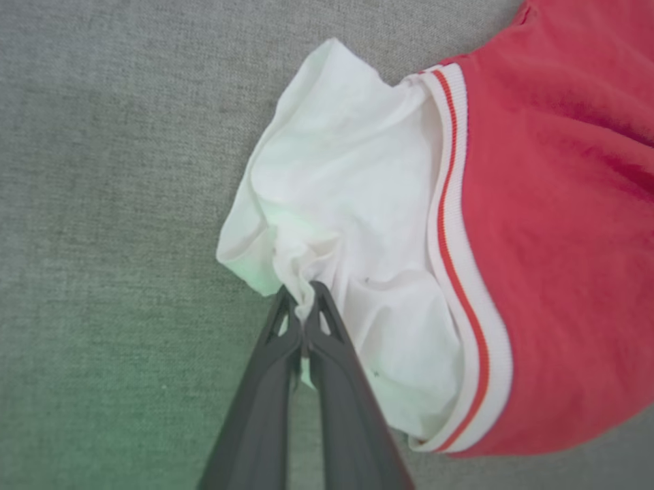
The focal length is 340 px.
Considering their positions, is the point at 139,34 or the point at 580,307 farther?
the point at 580,307

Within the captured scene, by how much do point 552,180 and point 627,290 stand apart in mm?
66

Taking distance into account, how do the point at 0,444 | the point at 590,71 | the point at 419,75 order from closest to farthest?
the point at 0,444, the point at 419,75, the point at 590,71

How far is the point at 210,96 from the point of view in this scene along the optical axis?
0.11 m

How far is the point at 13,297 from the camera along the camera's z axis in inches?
3.51

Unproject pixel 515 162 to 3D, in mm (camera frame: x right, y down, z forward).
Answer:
(82, -36, 149)

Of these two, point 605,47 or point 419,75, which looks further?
point 605,47

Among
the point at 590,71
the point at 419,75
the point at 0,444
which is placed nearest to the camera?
the point at 0,444

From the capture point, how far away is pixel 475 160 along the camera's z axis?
0.462ft

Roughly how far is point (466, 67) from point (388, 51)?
34 millimetres

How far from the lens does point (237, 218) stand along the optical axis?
106mm

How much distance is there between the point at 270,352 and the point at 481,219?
10.7 cm

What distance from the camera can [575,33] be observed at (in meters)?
0.17

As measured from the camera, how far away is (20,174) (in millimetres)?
90

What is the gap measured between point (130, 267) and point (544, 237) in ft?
0.55

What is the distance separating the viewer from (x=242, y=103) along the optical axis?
0.12 m

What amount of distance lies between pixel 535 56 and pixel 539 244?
0.09m

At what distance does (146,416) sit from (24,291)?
0.169 ft

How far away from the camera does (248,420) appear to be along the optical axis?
0.195ft

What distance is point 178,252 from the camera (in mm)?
107

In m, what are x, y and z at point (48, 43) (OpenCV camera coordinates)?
(-0.086, -0.062, 0.094)

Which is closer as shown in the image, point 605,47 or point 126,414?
point 126,414

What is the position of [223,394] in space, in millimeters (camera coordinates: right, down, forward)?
(-33, 48, 107)
